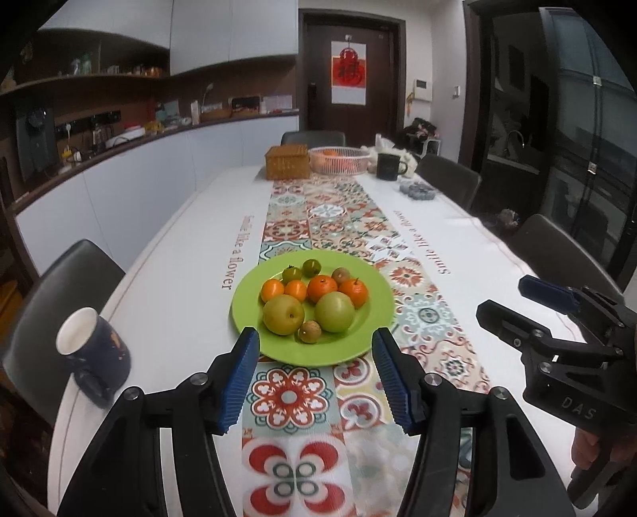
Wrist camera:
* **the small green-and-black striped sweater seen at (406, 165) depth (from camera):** No small green-and-black striped sweater visible.
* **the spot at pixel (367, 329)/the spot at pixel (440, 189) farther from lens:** The spot at pixel (440, 189).
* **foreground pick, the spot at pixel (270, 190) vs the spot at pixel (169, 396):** The spot at pixel (169, 396).
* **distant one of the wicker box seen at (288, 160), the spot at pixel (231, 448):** The wicker box seen at (288, 160).
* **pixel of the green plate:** (370, 314)
